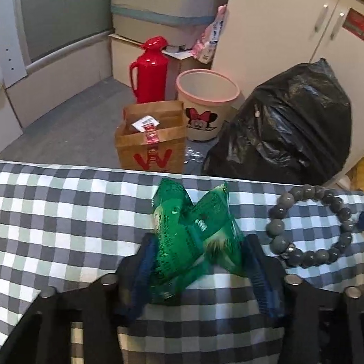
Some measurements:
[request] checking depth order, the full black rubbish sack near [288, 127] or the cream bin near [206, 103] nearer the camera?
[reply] the full black rubbish sack
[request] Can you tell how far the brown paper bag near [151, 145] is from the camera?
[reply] 0.549 meters
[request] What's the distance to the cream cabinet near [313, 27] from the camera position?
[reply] 0.430 meters
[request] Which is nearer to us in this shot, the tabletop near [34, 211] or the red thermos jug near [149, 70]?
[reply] the tabletop
